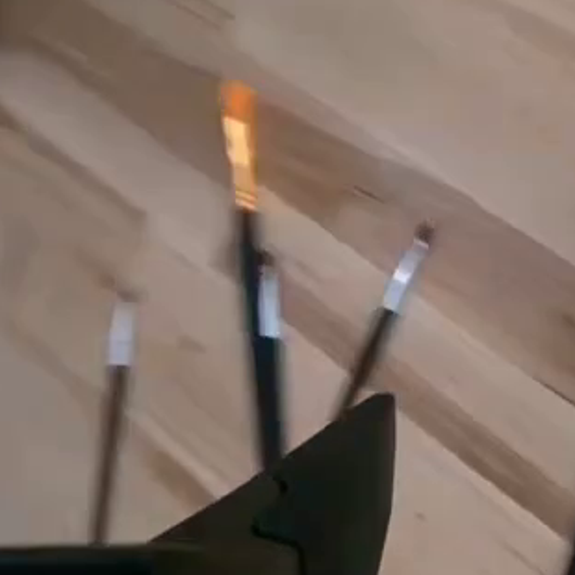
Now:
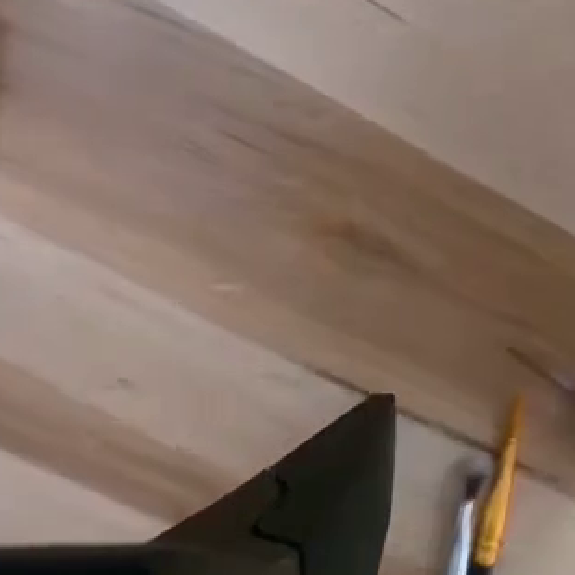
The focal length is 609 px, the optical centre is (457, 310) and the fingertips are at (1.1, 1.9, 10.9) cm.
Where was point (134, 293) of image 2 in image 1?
[469, 339]
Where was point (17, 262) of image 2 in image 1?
[425, 320]
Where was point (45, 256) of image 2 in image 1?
[438, 320]
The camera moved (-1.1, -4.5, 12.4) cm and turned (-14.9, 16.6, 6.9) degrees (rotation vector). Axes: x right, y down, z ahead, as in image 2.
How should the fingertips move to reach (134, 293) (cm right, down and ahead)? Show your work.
Same point in image 1: (469, 339)
Lens distortion: small
Without the rotation = (469, 339) rotated by (14.9, -16.6, -6.9) degrees = (280, 185)
Disparity in x = 280 - 134 = 146 px
Pixels from centre = 280 - 457 = -177 px
Depth = (focal length * move right - pixels from centre * move ahead) / disparity = (609 * (-1.1) - (-177) * 12.4) / 146 = (-669.9 - (-2194.8)) / 146 = 1524.9 / 146 = 10.4 cm
Right of the camera = (x - centre x) * depth / focal length = (134 - 457) * 10.4 / 609 = -5.5 cm
Down from the camera = (y - centre y) * depth / focal length = (293 - 310) * 10.4 / 609 = -0.3 cm
Offset = (right, down, depth) - fingertips = (-5.5, -0.3, 10.4) - (1.1, 1.9, 10.9) = (-6.6, -2.2, -0.5) cm
If I closed now, would that point be between the fingertips? no
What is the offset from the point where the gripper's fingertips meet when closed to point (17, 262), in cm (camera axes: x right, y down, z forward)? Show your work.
Same point in image 1: (425, 320)
Lens distortion: small
Without the rotation = (425, 320) rotated by (14.9, -16.6, -6.9) degrees = (227, 169)
Disparity in x = 227 - 17 = 210 px
Pixels from centre = 227 - 457 = -230 px
Depth = (focal length * move right - pixels from centre * move ahead) / disparity = (609 * (-1.1) - (-230) * 12.4) / 210 = (-669.9 - (-2852)) / 210 = 2182.1 / 210 = 10.4 cm
Right of the camera = (x - centre x) * depth / focal length = (17 - 457) * 10.4 / 609 = -7.5 cm
Down from the camera = (y - centre y) * depth / focal length = (262 - 310) * 10.4 / 609 = -0.8 cm
Offset = (right, down, depth) - fingertips = (-7.5, -0.8, 10.4) - (1.1, 1.9, 10.9) = (-8.6, -2.7, -0.5) cm
If I closed now, would that point be between the fingertips? no
